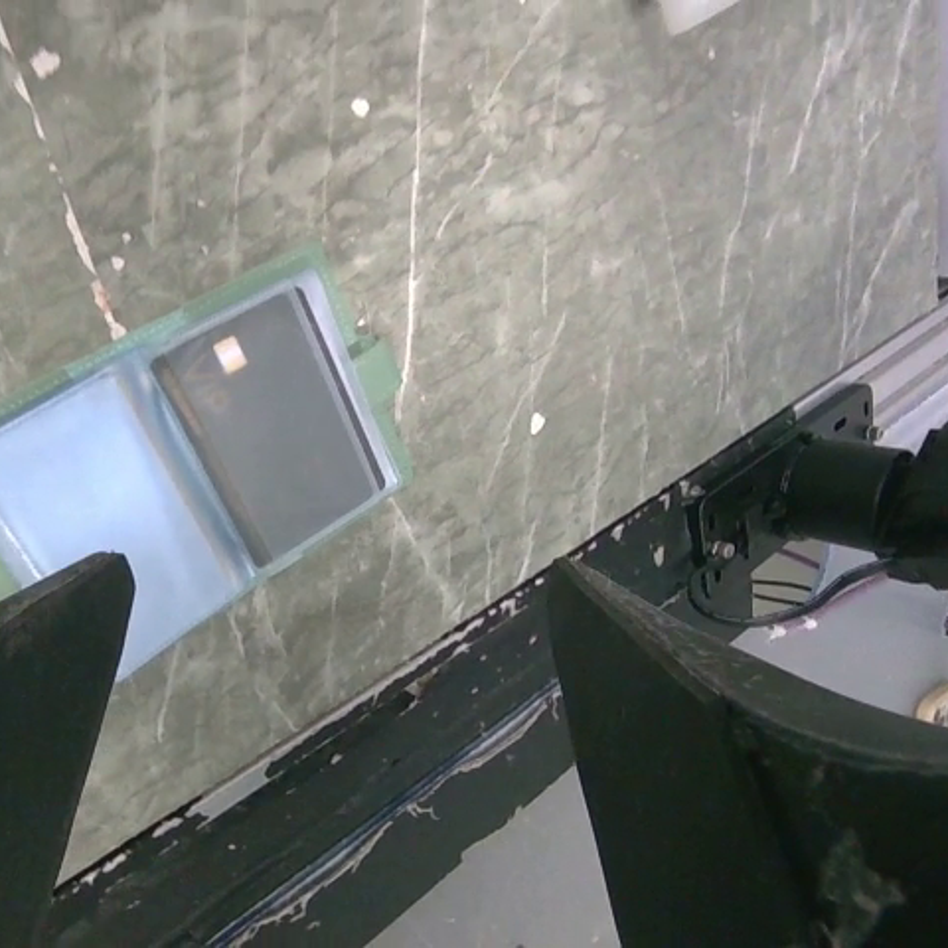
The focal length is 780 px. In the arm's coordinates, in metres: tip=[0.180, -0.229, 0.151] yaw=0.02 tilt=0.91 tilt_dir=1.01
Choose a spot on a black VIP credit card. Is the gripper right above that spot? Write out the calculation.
Black VIP credit card: at (253, 386)
Spot straight below the gripper: (149, 486)
Error right in the picture ≈ 0.037 m
Error up in the picture ≈ 0.032 m
Picture right, in the arm's axes = (cos(yaw), sin(yaw)) = (cos(0.02), sin(0.02)) = (1.000, 0.020)
Picture up, in the arm's axes = (-sin(yaw), cos(yaw)) = (-0.020, 1.000)
Move = error right × picture right + error up × picture up = 0.037 × (1.000, 0.020) + 0.032 × (-0.020, 1.000) = (0.036, 0.033) m
Target = tip + move = (0.180, -0.229) + (0.036, 0.033) = (0.216, -0.196) m
Distance to move = √(0.036² + 0.033²) = 0.049 m
Lined up (within 0.02 m)? 0.049 ≥ 0.02, so no
